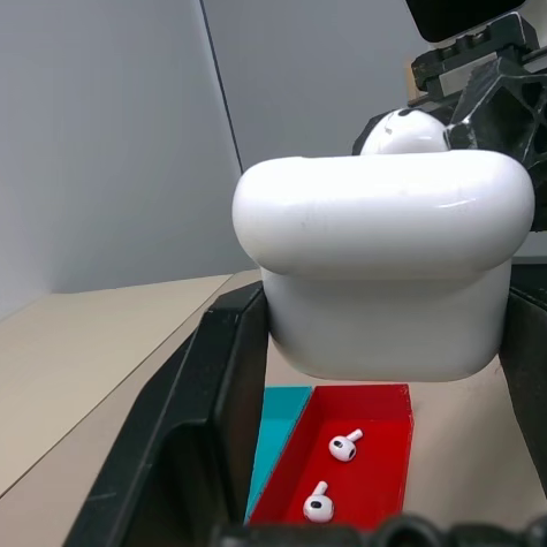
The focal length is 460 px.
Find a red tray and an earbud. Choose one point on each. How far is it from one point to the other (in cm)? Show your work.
Red tray: at (366, 484), depth ≈ 28.3 cm
Earbud: at (341, 446), depth ≈ 30.8 cm
Offset in the image plane ≈ 2.1 cm
Depth offset = 30.8 - 28.3 = 2.5 cm
Distance = sqrt(offset in the image plane^2 + depth offset^2) = sqrt(2.1^2 + 2.5^2) = 3.3 cm
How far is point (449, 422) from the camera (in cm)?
32.9
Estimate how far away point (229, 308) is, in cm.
8.4
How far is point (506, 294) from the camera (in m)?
0.088
